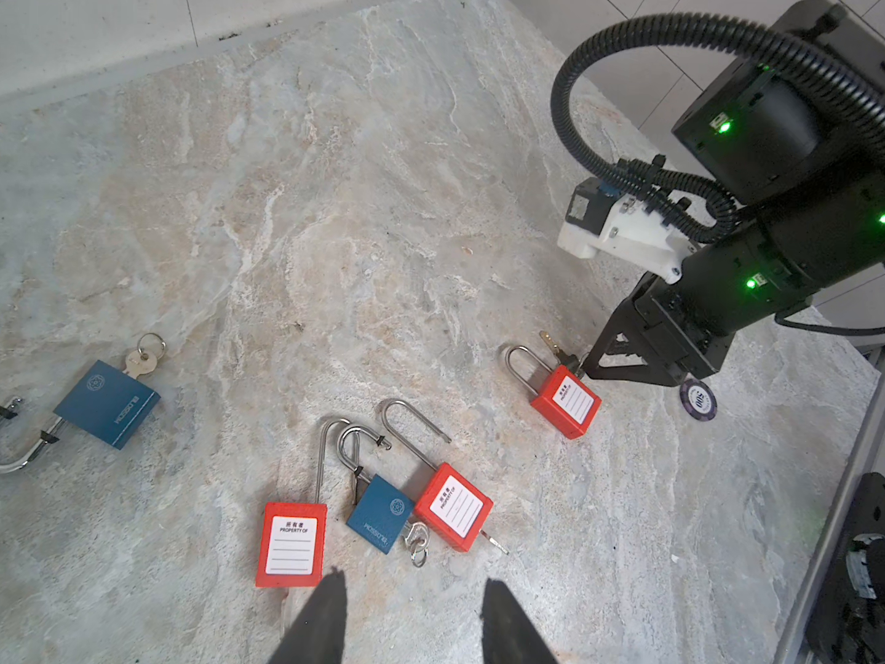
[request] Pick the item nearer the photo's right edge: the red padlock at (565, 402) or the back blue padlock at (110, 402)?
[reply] the red padlock
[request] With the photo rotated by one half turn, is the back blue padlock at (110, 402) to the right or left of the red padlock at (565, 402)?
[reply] right
